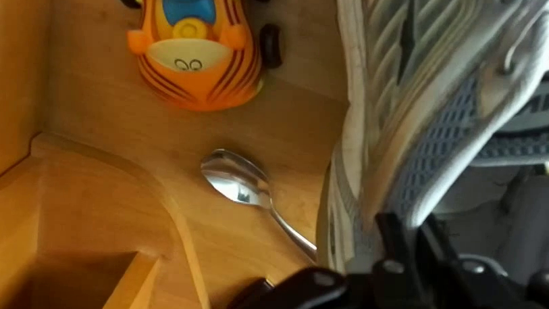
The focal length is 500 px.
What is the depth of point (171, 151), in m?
0.40
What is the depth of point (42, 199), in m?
0.41
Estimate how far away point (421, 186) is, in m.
0.15
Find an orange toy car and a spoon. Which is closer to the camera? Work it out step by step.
Orange toy car: at (202, 56), depth ≈ 29.4 cm
Spoon: at (231, 173), depth ≈ 37.9 cm
Depths: 29.4 < 37.9
Answer: orange toy car
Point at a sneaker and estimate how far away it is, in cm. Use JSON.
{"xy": [514, 130], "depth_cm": 16.1}
